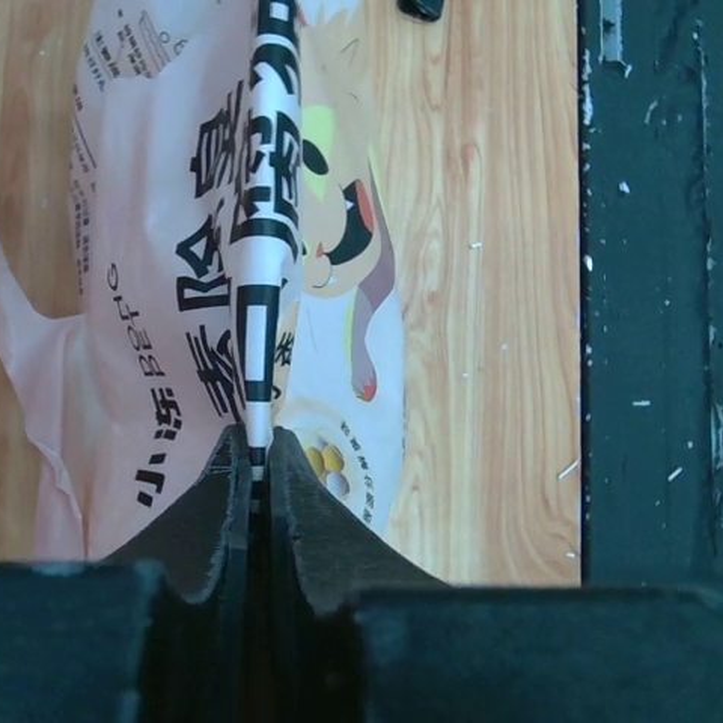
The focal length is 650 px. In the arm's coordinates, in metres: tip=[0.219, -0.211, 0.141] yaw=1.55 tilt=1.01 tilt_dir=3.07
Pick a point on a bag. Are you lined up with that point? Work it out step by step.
Bag: pixel (217, 154)
Going straight down, the gripper lands at: (261, 443)
Error right in the image ≈ -0.011 m
Error up in the image ≈ 0.063 m
Image right, in the arm's axes = (cos(yaw), sin(yaw)) = (cos(1.55), sin(1.55)) = (0.021, 1.000)
Image up, in the arm's axes = (-sin(yaw), cos(yaw)) = (-1.000, 0.021)
Move = error right × image right + error up × image up = -0.011 × (0.021, 1.000) + 0.063 × (-1.000, 0.021) = (-0.063, -0.010) m
Goal = tip + move = (0.219, -0.211) + (-0.063, -0.010) = (0.156, -0.221) m
Distance to move = √((-0.063)² + (-0.010)²) = 0.064 m
Lined up (within 0.02 m)? 0.064 ≥ 0.02, so no
